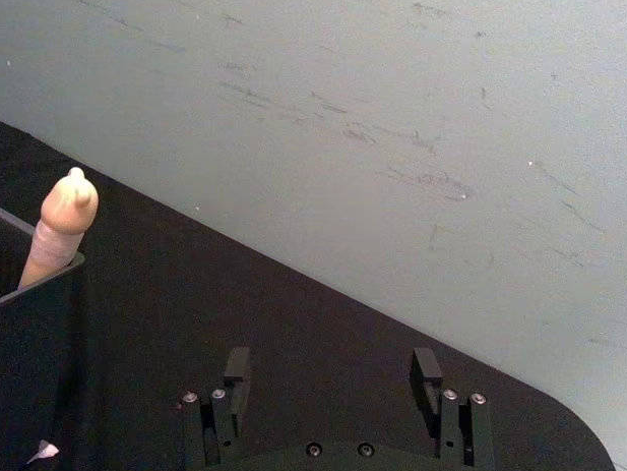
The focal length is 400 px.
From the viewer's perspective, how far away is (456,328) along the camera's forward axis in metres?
0.431

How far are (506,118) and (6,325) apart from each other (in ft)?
1.219

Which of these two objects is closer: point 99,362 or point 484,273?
point 99,362

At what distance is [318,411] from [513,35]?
0.339 meters

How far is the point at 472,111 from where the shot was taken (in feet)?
1.161

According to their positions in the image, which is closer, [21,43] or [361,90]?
[361,90]

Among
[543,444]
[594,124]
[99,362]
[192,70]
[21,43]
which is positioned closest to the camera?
[99,362]

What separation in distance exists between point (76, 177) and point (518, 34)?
0.342 meters

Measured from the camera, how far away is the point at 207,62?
16.03 inches

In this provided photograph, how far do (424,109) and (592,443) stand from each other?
348mm

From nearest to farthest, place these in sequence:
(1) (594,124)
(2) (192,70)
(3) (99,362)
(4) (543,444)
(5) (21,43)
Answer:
(3) (99,362)
(1) (594,124)
(4) (543,444)
(2) (192,70)
(5) (21,43)

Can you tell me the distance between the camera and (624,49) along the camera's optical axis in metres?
0.308

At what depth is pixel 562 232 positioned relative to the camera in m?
0.368

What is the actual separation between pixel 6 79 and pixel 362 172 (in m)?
0.454

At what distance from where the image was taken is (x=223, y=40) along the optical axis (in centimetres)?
39.5

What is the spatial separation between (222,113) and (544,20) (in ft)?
0.995

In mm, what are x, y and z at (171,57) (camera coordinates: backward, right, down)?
(-416, -149, -187)

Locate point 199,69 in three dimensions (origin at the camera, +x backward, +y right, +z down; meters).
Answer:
(-0.412, -0.118, -0.172)

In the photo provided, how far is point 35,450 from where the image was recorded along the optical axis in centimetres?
20.9

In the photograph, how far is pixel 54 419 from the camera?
0.780 ft

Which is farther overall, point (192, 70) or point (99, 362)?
point (192, 70)

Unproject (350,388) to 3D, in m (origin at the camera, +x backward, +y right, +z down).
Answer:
(-0.332, 0.030, 0.127)

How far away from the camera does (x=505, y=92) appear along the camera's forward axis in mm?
341
